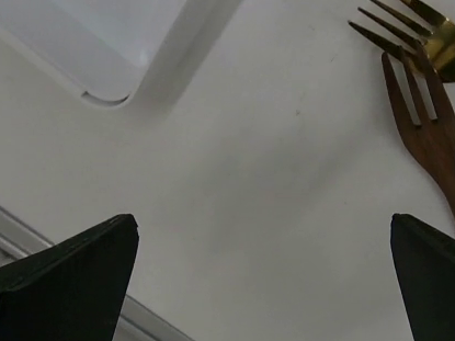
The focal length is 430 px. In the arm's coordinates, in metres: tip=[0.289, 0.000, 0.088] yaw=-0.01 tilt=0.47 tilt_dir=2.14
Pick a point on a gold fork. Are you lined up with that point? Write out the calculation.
Gold fork: pixel (447, 45)
Spot straight below the gripper: (306, 138)
Offset right in the image ≈ 0.059 m
Offset up in the image ≈ 0.049 m
Image right, in the arm's axes = (cos(yaw), sin(yaw)) = (cos(-0.01), sin(-0.01)) = (1.000, -0.010)
Image up, in the arm's axes = (-sin(yaw), cos(yaw)) = (0.010, 1.000)
Move = offset right × image right + offset up × image up = 0.059 × (1.000, -0.010) + 0.049 × (0.010, 1.000) = (0.059, 0.048) m
New position = tip + move = (0.289, 0.000) + (0.059, 0.048) = (0.348, 0.048) m
Length of the move = √(0.059² + 0.048²) = 0.076 m
Lined up (within 0.02 m)? 0.076 ≥ 0.02, so no
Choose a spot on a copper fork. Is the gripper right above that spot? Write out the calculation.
Copper fork: pixel (430, 133)
Spot straight below the gripper: (306, 138)
Offset right in the image ≈ 0.058 m
Offset up in the image ≈ 0.011 m
Image right, in the arm's axes = (cos(yaw), sin(yaw)) = (cos(-0.01), sin(-0.01)) = (1.000, -0.010)
Image up, in the arm's axes = (-sin(yaw), cos(yaw)) = (0.010, 1.000)
Move = offset right × image right + offset up × image up = 0.058 × (1.000, -0.010) + 0.011 × (0.010, 1.000) = (0.058, 0.010) m
New position = tip + move = (0.289, 0.000) + (0.058, 0.010) = (0.347, 0.010) m
Length of the move = √(0.058² + 0.010²) = 0.059 m
Lined up (within 0.02 m)? 0.059 ≥ 0.02, so no
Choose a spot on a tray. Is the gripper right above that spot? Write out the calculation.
Tray: pixel (186, 29)
Spot straight below the gripper: (306, 138)
Offset right in the image ≈ -0.054 m
Offset up in the image ≈ 0.052 m
Image right, in the arm's axes = (cos(yaw), sin(yaw)) = (cos(-0.01), sin(-0.01)) = (1.000, -0.010)
Image up, in the arm's axes = (-sin(yaw), cos(yaw)) = (0.010, 1.000)
Move = offset right × image right + offset up × image up = -0.054 × (1.000, -0.010) + 0.052 × (0.010, 1.000) = (-0.053, 0.053) m
New position = tip + move = (0.289, 0.000) + (-0.053, 0.053) = (0.236, 0.053) m
Length of the move = √((-0.053)² + 0.053²) = 0.075 m
Lined up (within 0.02 m)? 0.075 ≥ 0.02, so no
